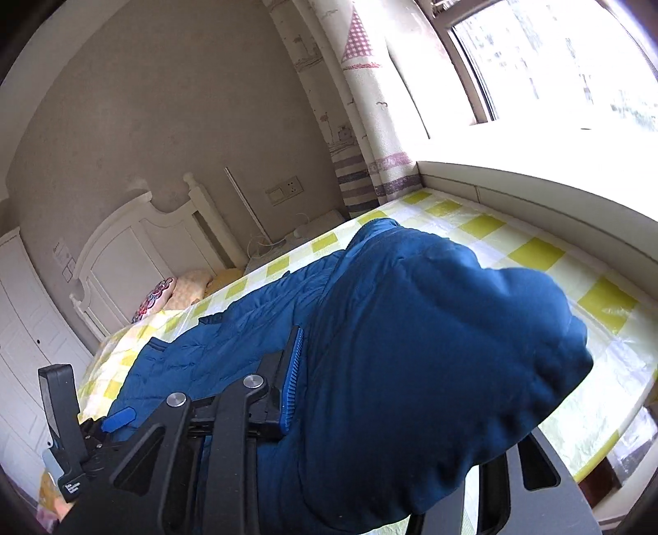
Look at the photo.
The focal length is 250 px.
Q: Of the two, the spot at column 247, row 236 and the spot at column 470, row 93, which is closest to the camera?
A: the spot at column 470, row 93
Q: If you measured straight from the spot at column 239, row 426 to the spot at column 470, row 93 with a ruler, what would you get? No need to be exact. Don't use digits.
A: thirty-eight inches
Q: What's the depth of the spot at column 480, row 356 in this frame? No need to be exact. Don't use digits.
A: two inches
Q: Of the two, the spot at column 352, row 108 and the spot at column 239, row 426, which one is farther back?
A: the spot at column 352, row 108
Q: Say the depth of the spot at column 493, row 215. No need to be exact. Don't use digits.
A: twelve inches
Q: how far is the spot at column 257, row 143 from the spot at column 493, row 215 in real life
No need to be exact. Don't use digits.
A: forty-two inches
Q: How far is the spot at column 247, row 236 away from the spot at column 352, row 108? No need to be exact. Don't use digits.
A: thirty-six inches
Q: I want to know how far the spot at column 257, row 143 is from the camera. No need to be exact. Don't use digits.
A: forty-one inches
